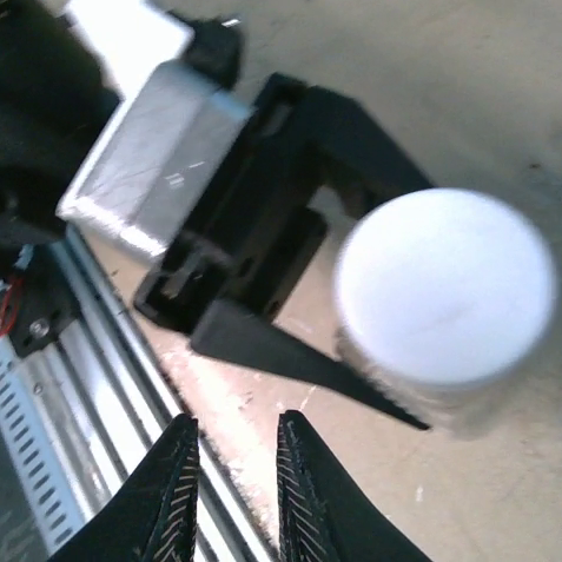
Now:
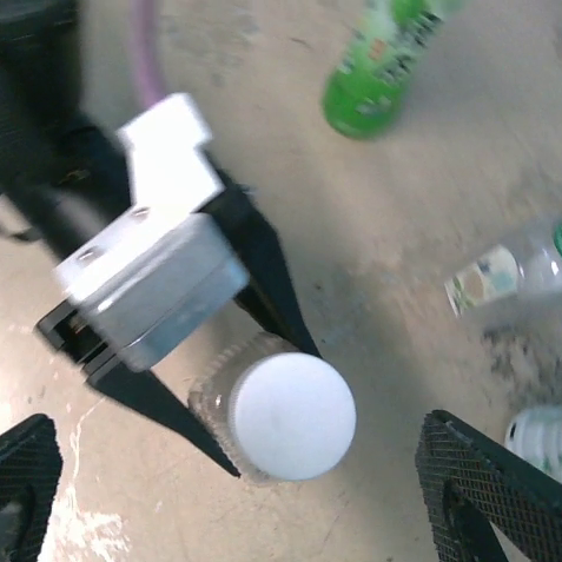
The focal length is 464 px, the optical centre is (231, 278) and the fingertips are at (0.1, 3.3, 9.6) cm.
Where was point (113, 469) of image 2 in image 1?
[352, 460]
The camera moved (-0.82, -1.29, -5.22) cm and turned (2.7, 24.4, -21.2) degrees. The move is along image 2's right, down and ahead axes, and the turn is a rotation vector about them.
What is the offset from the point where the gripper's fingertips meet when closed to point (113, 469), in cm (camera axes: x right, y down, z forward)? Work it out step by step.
Match in image 1: (352, 460)
Lens distortion: small
With the camera's turn undone = (352, 460) rotated by (-2.7, -24.4, 21.2) degrees = (75, 483)
Disparity in x = 75 - 113 = -38 px
Pixels from centre = 75 - 231 = -156 px
Depth = (focal length * move right - pixels from centre * move ahead) / disparity = (464 * (-0.82) - (-156) * (-5.22)) / (-38) = (-380.48 - 814.32) / (-38) = -1194.8 / (-38) = 31.4 cm
Right of the camera = (x - centre x) * depth / focal length = (113 - 231) * 31.4 / 464 = -8.0 cm
Down from the camera = (y - centre y) * depth / focal length = (469 - 278) * 31.4 / 464 = 12.9 cm
Offset = (right, down, depth) - fingertips = (-8.0, 12.9, 31.4) - (0.1, 3.3, 9.6) = (-8.1, 9.6, 21.8) cm
Between the fingers? no
